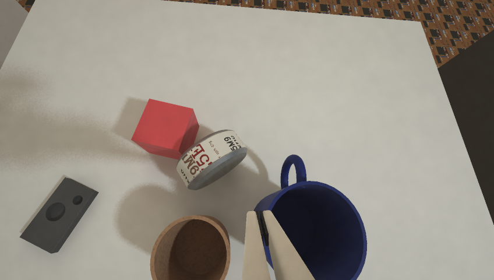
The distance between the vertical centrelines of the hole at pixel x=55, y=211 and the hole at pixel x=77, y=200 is 2.6 cm.
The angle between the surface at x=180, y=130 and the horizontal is 0°.
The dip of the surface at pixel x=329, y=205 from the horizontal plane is 90°.
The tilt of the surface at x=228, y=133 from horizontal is 42°.
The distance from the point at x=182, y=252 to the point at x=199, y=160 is 12.9 cm.
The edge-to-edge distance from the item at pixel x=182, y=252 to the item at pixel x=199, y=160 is 2.8 cm.
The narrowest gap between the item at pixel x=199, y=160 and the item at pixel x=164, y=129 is 1.1 cm.
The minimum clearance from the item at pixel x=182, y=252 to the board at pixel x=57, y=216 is 11.8 cm.
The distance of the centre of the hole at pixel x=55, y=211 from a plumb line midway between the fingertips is 23.4 cm.
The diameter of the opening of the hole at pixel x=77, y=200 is 1.2 cm.
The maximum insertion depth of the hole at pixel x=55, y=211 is 0.8 cm.
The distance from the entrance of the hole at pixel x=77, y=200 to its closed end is 0.7 cm.
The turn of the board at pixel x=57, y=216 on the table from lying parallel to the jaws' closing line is 64°.
